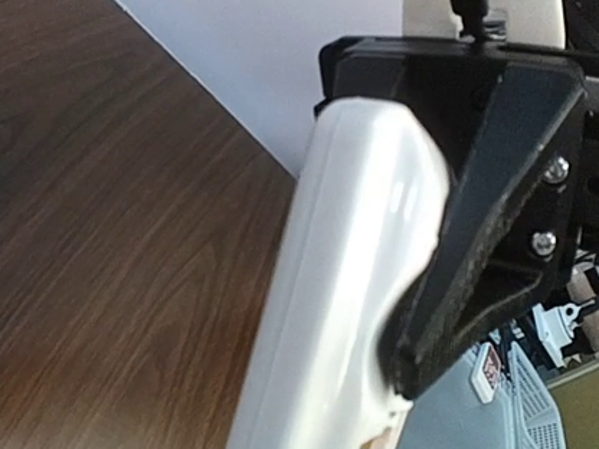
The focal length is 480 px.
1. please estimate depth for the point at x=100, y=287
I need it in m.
0.306 m
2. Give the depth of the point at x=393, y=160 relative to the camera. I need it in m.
0.077 m
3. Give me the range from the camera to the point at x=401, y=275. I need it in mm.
79 mm
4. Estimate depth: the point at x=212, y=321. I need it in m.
0.371 m
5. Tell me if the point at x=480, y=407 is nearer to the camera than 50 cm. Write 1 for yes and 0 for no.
0
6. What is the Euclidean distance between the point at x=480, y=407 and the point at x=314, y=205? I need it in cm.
73.1 cm
